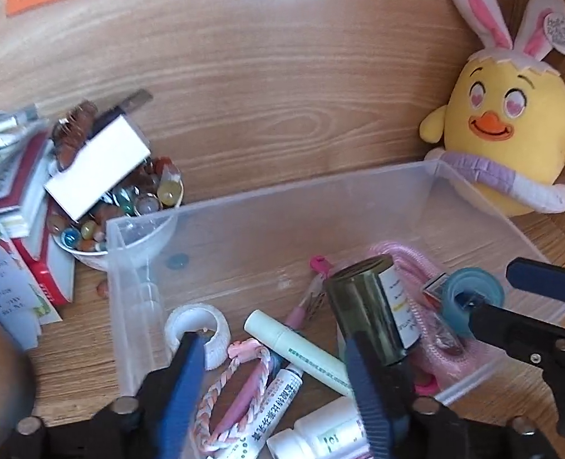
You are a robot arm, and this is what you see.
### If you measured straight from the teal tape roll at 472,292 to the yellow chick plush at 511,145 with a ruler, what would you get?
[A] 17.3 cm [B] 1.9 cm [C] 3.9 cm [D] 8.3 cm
[A] 17.3 cm

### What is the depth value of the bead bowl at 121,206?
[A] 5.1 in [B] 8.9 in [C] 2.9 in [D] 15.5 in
[B] 8.9 in

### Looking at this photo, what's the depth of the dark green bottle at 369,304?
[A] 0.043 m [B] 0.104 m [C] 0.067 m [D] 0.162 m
[D] 0.162 m

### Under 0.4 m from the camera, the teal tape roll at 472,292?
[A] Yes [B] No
[A] Yes

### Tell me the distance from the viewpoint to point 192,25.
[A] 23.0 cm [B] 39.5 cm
[A] 23.0 cm

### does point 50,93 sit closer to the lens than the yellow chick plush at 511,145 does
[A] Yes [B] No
[A] Yes

